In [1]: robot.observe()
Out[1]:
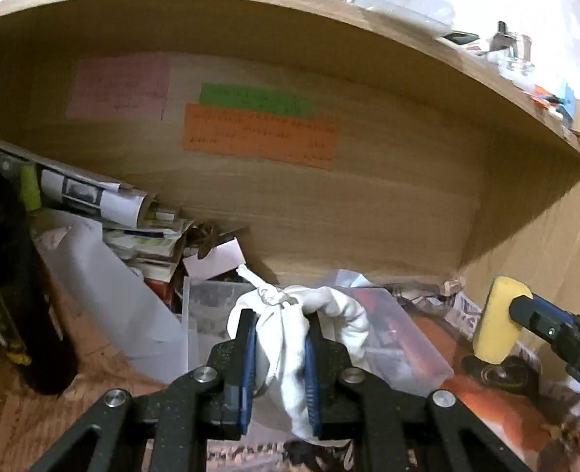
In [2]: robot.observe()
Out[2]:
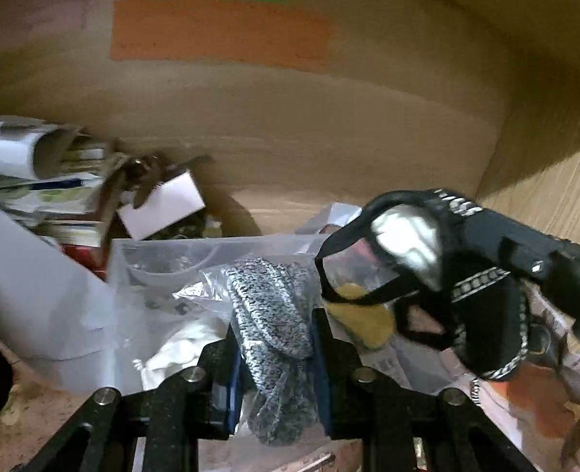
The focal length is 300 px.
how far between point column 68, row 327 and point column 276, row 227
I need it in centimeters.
26.4 centimeters

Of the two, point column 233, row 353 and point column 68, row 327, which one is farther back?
point column 68, row 327

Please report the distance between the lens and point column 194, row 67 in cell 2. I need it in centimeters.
23.3 centimeters

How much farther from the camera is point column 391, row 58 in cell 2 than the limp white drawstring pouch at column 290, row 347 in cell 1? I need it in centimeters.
17.0 centimeters

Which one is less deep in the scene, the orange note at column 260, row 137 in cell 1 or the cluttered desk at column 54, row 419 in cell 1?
the cluttered desk

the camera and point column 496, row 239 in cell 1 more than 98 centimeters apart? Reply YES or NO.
NO

